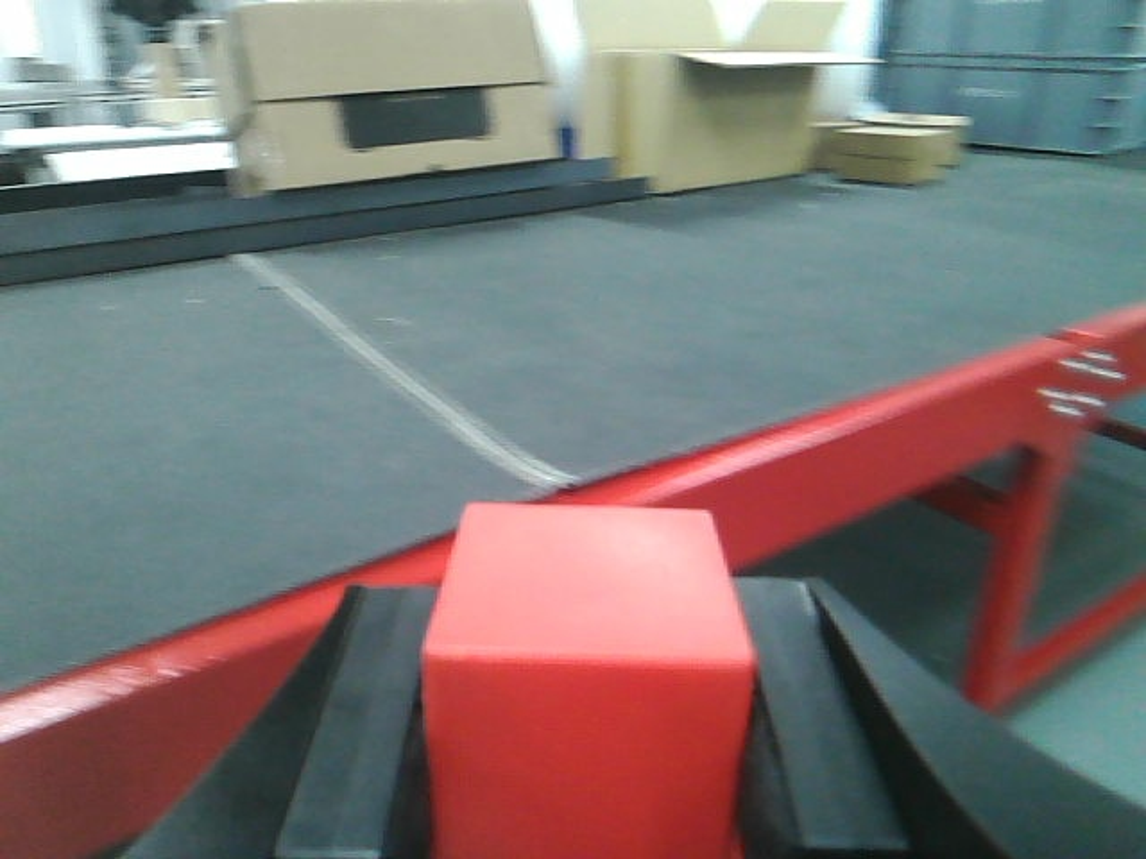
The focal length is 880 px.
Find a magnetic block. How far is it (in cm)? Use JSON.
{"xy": [588, 655], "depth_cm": 8.7}
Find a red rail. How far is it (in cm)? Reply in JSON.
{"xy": [862, 446], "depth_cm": 77.7}
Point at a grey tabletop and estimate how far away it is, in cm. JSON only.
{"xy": [215, 432], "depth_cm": 76.9}
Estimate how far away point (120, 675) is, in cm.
48.4
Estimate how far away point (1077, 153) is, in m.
2.18
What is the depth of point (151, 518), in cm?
63.8
